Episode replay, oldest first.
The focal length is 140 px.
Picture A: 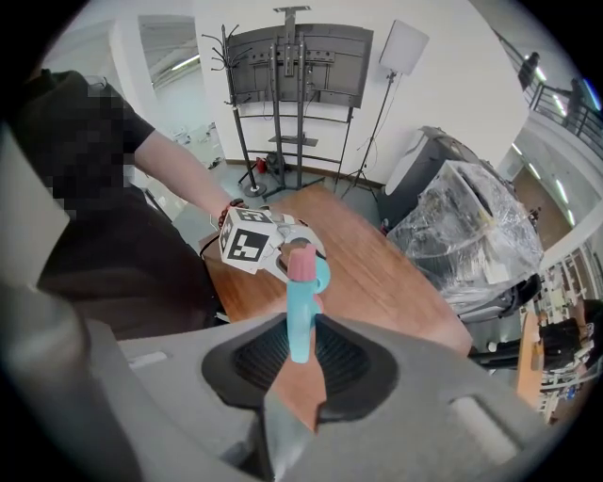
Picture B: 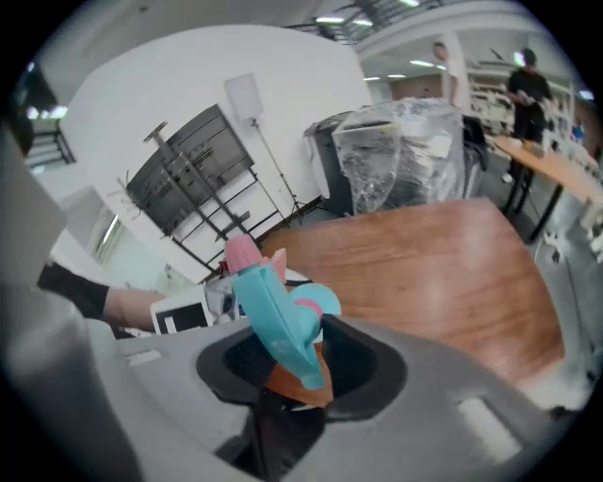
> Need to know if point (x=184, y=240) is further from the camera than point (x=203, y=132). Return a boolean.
True
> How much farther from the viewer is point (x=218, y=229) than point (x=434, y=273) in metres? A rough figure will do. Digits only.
0.99
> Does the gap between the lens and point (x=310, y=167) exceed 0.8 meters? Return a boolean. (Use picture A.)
True
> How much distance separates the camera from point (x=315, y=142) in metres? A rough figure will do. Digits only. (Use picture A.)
1.19
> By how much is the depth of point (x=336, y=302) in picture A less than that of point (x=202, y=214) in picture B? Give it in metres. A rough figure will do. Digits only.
0.75
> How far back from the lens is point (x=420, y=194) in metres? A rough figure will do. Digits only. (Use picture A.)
0.55
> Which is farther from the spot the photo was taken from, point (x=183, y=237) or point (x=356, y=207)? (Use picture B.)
point (x=183, y=237)
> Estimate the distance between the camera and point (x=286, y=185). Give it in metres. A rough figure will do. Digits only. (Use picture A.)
1.63
